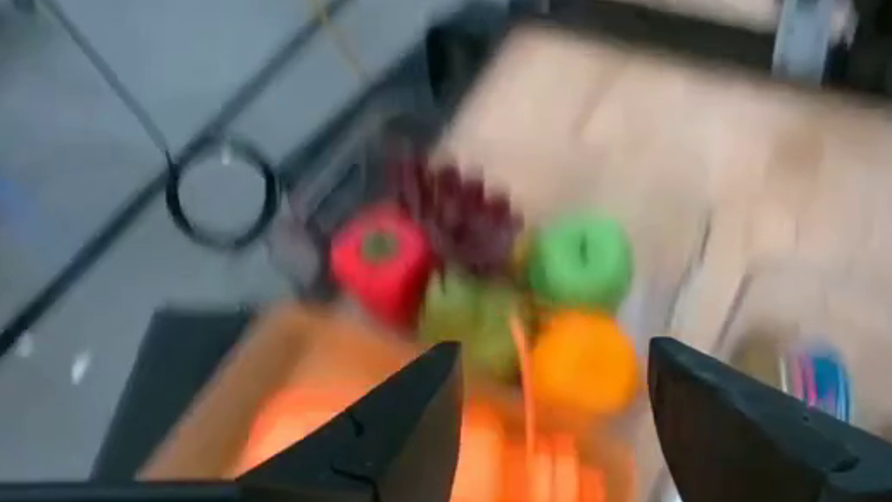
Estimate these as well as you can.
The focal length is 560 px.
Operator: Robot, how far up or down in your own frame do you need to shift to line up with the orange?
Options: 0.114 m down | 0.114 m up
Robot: 0.114 m down
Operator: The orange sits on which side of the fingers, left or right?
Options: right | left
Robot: right
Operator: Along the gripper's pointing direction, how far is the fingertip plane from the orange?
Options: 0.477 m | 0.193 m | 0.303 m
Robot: 0.193 m
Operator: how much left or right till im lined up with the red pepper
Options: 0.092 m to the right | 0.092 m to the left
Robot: 0.092 m to the left
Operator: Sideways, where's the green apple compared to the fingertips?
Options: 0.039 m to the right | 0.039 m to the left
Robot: 0.039 m to the right
